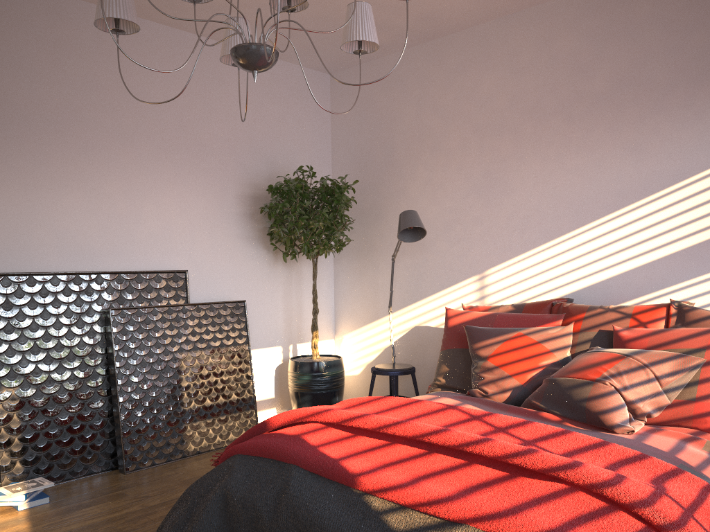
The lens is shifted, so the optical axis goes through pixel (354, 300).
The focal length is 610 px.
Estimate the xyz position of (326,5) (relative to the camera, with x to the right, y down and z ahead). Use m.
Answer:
(-0.18, -1.88, 3.91)

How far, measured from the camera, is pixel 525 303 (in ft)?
12.8

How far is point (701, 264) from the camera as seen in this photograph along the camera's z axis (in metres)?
3.38

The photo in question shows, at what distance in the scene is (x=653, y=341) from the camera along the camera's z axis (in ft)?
9.93

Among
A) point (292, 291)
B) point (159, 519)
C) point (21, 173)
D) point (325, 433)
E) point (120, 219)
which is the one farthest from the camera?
point (292, 291)

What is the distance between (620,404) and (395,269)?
98.0 inches

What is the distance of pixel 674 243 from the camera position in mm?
3468

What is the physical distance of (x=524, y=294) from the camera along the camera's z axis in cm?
413

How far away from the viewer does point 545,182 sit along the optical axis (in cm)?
399

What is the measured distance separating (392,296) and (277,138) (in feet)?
5.15

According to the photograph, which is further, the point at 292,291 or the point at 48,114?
the point at 292,291

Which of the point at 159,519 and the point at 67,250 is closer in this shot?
the point at 159,519

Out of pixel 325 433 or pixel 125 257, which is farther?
pixel 125 257

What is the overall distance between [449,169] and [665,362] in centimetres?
224

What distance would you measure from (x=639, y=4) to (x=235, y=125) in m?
2.79

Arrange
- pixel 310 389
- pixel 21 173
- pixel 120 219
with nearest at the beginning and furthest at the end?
pixel 21 173 → pixel 120 219 → pixel 310 389

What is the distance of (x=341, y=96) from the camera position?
17.1 feet

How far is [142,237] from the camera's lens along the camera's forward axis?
4.10 m

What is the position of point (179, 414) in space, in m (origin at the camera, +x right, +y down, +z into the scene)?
(-1.15, 0.76, 4.05)

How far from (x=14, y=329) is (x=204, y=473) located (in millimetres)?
1369

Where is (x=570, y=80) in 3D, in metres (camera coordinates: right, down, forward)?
(1.35, -1.37, 3.84)

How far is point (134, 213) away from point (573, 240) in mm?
2851

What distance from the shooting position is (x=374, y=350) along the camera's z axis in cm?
510
